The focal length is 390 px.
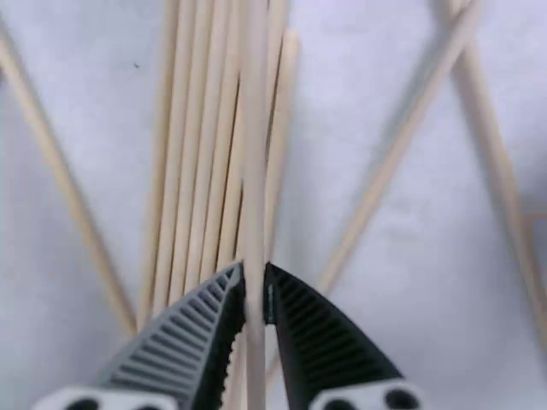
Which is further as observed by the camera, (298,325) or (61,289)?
(61,289)

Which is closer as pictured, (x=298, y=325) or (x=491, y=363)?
(x=298, y=325)

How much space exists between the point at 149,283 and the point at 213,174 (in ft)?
0.178

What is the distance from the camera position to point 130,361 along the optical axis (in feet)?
0.294

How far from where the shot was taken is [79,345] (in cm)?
17.6

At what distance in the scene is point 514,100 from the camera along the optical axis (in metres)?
0.129

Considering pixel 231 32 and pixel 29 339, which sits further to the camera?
pixel 29 339

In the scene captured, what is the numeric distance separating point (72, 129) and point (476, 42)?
5.44 inches

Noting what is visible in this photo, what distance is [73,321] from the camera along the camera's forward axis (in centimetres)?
17.1

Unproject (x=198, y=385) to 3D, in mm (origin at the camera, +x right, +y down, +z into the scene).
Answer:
(-14, 40, 84)

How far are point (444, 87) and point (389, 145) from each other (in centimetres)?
2.5

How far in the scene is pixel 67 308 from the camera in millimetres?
169

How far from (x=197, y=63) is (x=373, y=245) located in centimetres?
9.3

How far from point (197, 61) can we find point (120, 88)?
0.092 ft

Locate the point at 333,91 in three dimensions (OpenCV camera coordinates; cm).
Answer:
(2.3, -3.6, 12.9)

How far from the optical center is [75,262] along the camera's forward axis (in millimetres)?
160

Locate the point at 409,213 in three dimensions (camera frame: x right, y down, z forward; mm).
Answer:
(54, 5, 144)

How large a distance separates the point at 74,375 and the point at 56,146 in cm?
11.1

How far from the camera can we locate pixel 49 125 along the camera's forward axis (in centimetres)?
13.7

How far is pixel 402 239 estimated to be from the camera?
5.84 inches

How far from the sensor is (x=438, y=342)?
165 mm
